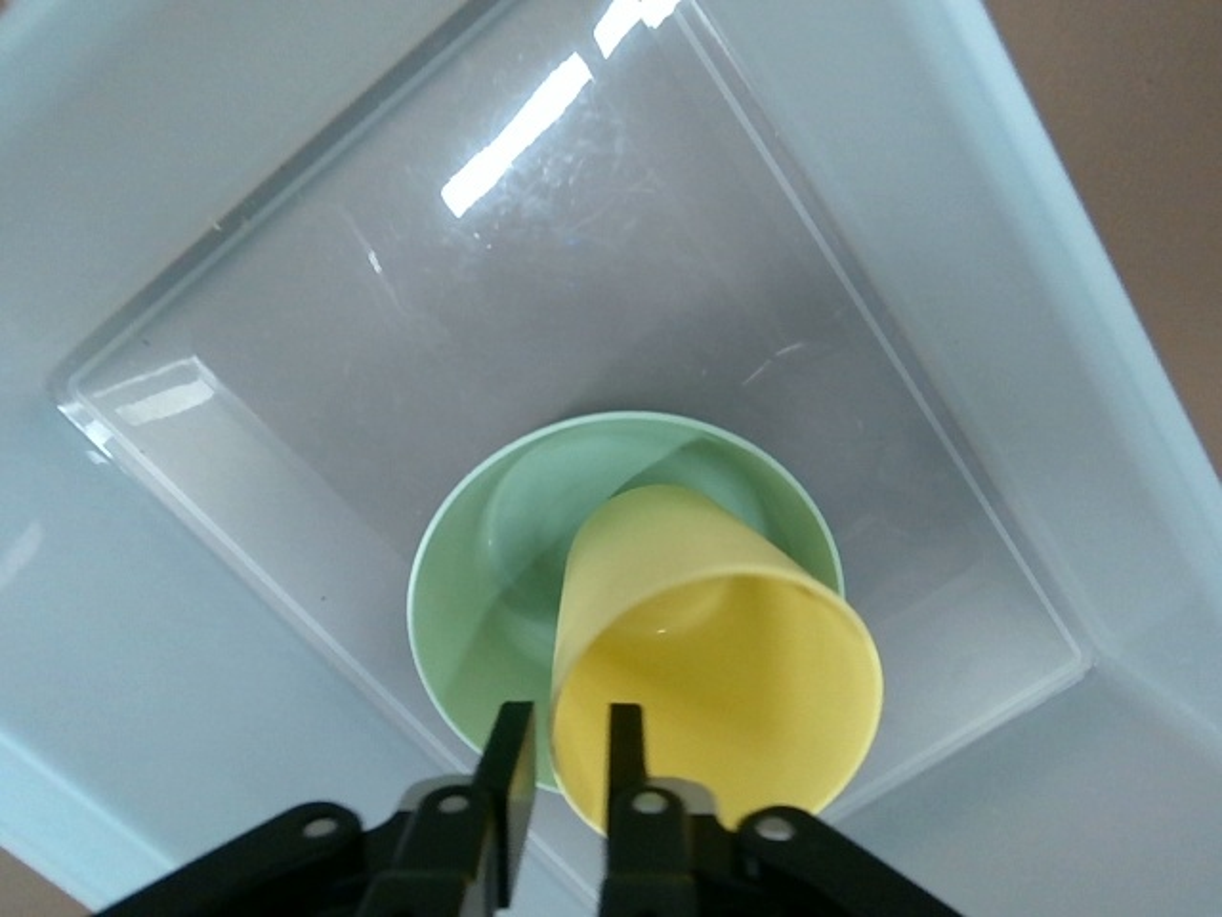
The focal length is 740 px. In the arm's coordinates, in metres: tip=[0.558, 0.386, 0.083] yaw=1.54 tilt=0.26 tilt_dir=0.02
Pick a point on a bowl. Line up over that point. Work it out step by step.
Bowl: pixel (480, 575)
Going straight down, the gripper lands at: (570, 746)
Gap right in the picture ~ -0.033 m
Gap up in the picture ~ -0.001 m
Picture right, in the arm's axes = (cos(yaw), sin(yaw)) = (cos(1.54), sin(1.54)) = (0.031, 1.000)
Picture up, in the arm's axes = (-sin(yaw), cos(yaw)) = (-1.000, 0.031)
Move = gap right * picture right + gap up * picture up = -0.033 * (0.031, 1.000) + (-0.001) * (-1.000, 0.031) = (0.000, -0.033) m
New position = tip + move = (0.558, 0.386) + (0.000, -0.033) = (0.558, 0.353) m
Distance to move = sqrt(0.000**2 + (-0.033)**2) = 0.033 m
Lined up before moving (within 0.02 m)? 0.033 >= 0.02, so no
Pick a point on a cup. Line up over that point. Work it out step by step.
Cup: pixel (716, 660)
Going straight down, the gripper lands at: (570, 746)
Gap right in the picture ~ 0.042 m
Gap up in the picture ~ -0.020 m (as if seen from straight overhead; perspective puts the point's pixel above the landing spot)
Picture right, in the arm's axes = (cos(yaw), sin(yaw)) = (cos(1.54), sin(1.54)) = (0.031, 1.000)
Picture up, in the arm's axes = (-sin(yaw), cos(yaw)) = (-1.000, 0.031)
Move = gap right * picture right + gap up * picture up = 0.042 * (0.031, 1.000) + (-0.020) * (-1.000, 0.031) = (0.021, 0.041) m
New position = tip + move = (0.558, 0.386) + (0.021, 0.041) = (0.579, 0.427) m
Distance to move = sqrt(0.021**2 + 0.041**2) = 0.046 m
Lined up before moving (within 0.02 m)? 0.046 >= 0.02, so no
